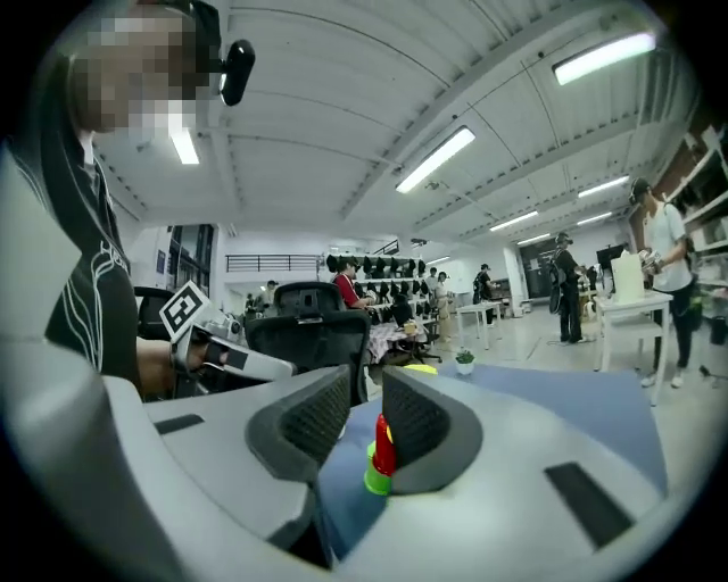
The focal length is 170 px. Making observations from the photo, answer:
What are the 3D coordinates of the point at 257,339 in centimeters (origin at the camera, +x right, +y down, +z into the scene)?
(-43.3, 21.4, 59.5)

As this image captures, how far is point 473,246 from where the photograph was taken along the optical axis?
491.7 cm

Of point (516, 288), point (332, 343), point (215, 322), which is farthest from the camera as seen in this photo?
point (516, 288)

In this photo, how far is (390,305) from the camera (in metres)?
2.902

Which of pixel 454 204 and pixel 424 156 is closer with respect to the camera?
pixel 424 156

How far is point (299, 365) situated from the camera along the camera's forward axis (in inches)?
26.70

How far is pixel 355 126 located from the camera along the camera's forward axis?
148.6 centimetres

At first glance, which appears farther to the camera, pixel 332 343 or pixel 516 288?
pixel 516 288

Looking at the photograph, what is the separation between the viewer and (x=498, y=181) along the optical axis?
2280mm

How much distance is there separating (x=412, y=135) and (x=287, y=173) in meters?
1.721

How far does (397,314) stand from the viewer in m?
2.702

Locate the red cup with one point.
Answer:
[385, 445]

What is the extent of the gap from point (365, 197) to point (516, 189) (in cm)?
304.0

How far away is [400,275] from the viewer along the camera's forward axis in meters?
3.314

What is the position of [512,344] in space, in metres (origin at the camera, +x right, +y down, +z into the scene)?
(2.587, 1.071, 2.443)

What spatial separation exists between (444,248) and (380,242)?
6.860 ft

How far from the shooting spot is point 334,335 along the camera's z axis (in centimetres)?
72.0

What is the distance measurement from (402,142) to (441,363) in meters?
3.070
